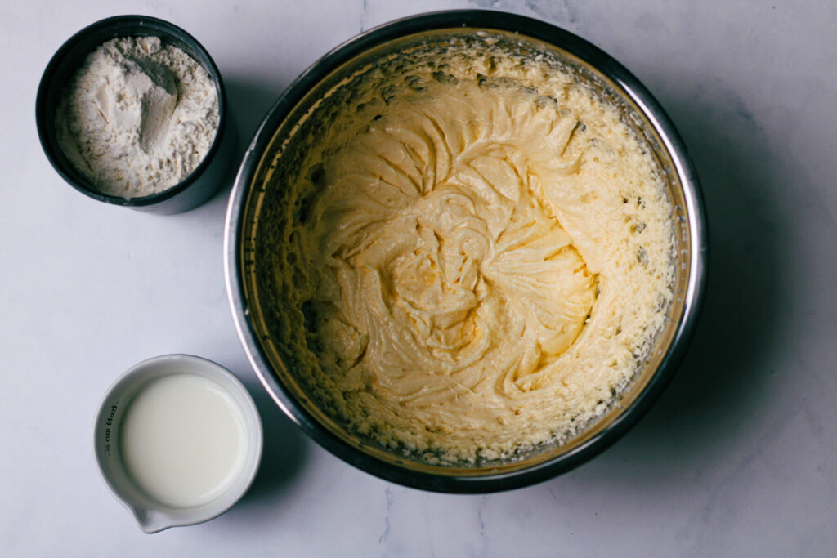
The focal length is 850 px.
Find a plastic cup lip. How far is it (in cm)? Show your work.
Position in the image: (91, 43)
Edge pixels: (70, 184), (169, 22)
Size in the image = sqrt((169 - 70)^2 + (184 - 22)^2) = 190 px
Real size ≈ 9.8 cm
Distance = focal length * real size / size in the image = 850 * 9.8 / 190 = 43.8 cm
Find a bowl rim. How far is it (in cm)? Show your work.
Position in the image: (628, 91)
Edge pixels: (441, 488), (501, 13)
Size in the image = sqrt((501 - 441)^2 + (488 - 13)^2) = 479 px
Real size ≈ 22.7 cm
Distance = focal length * real size / size in the image = 850 * 22.7 / 479 = 40.3 cm
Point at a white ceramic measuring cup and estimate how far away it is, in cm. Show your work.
Position in the image: (112, 442)
Edge pixels: (154, 532), (189, 354)
Size in the image = sqrt((189 - 154)^2 + (532 - 354)^2) = 181 px
Real size ≈ 9.7 cm
Distance = focal length * real size / size in the image = 850 * 9.7 / 181 = 45.6 cm
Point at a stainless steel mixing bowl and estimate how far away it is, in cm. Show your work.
Position in the image: (266, 187)
Edge pixels: (229, 294), (697, 198)
Size in the image = sqrt((697 - 229)^2 + (294 - 198)^2) = 478 px
Real size ≈ 22.9 cm
Distance = focal length * real size / size in the image = 850 * 22.9 / 478 = 40.7 cm
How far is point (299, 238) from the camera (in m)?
0.457
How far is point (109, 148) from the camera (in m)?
0.443
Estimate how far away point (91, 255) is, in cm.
48.5
